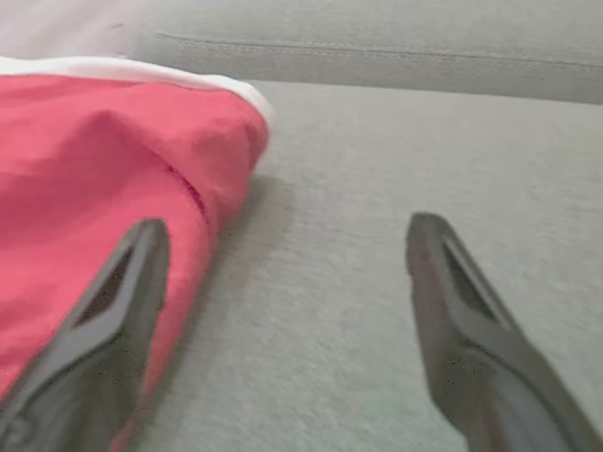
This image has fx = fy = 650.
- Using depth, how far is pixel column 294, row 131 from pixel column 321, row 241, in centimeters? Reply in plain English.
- Approximately 9.2cm.
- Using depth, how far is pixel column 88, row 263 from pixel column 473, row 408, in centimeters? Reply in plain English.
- Approximately 15.5cm.
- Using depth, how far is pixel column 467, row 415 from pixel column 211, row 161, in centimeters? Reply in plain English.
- Approximately 16.2cm.
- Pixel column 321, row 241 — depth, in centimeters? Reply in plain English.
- Roughly 25.2cm.
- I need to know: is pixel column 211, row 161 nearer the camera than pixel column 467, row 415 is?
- Nope
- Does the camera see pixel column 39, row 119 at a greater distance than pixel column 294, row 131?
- Nope
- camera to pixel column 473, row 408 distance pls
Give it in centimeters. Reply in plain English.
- Its depth is about 8.4cm.
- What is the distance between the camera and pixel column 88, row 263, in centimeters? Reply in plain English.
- It's about 20.9cm away.
